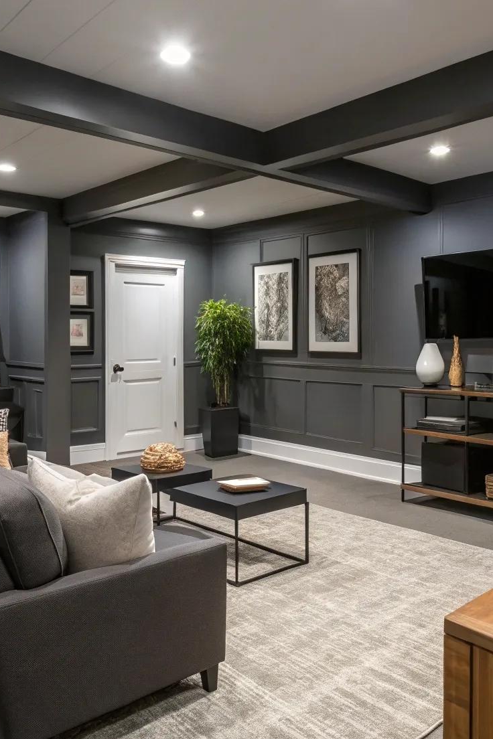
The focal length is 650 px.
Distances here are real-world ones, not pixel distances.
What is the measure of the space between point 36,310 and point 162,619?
4550 millimetres

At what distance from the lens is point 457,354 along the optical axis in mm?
4912

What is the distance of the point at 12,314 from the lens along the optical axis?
668 centimetres

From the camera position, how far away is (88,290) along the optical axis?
651 cm

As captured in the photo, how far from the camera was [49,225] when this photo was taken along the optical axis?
5926 millimetres

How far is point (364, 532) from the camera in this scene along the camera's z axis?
423cm

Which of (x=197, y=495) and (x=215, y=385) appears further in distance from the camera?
(x=215, y=385)

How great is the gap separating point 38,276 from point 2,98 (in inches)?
135

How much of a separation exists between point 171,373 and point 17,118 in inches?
160

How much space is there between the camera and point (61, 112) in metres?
3.05

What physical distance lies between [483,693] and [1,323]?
640 centimetres

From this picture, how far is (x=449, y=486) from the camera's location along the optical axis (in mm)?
4780

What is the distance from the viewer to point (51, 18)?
99.6 inches

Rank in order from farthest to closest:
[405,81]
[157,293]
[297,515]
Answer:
1. [157,293]
2. [297,515]
3. [405,81]

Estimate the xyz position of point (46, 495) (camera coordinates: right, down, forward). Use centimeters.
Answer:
(-70, 44, 230)

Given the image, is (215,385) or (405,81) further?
(215,385)

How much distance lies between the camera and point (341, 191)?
4.54 meters

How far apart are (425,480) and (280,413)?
2.18 meters

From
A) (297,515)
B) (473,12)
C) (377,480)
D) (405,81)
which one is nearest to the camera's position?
(473,12)

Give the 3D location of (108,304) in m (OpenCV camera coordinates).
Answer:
(-1.41, -0.67, 6.65)

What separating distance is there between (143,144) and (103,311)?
3.36 m

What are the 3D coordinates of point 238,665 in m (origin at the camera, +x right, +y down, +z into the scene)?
(-0.03, 1.15, 2.55)
